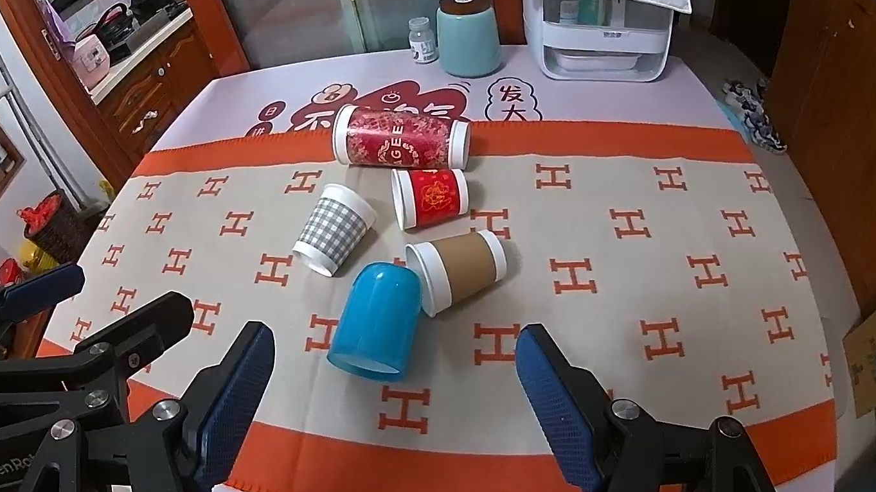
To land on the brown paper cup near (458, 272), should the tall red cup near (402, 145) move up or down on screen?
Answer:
down
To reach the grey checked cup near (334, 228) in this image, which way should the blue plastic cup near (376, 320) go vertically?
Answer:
up
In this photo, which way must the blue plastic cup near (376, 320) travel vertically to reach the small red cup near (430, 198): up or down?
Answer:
up
